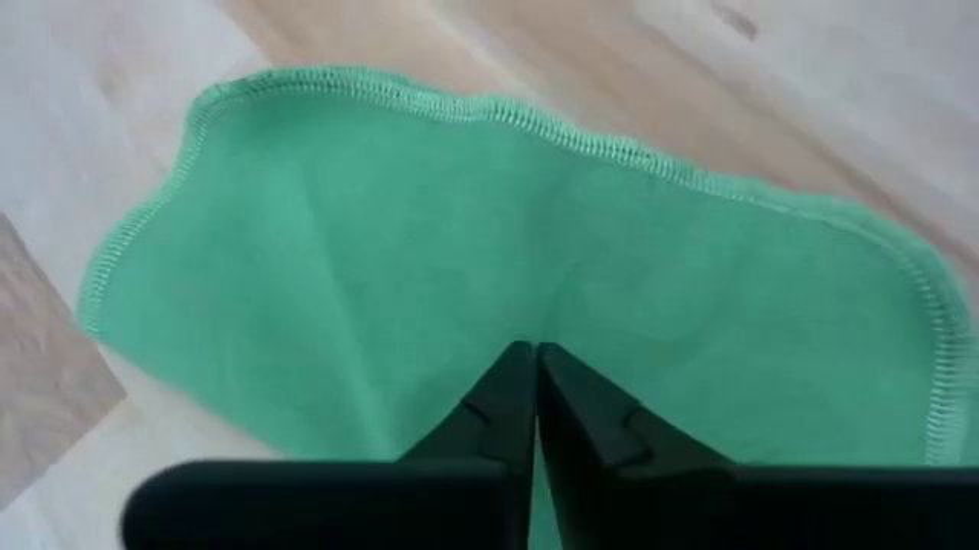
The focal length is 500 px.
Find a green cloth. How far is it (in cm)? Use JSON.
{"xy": [505, 246], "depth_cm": 12.3}
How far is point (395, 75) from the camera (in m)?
0.137
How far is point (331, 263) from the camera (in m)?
0.127
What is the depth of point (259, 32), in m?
0.148
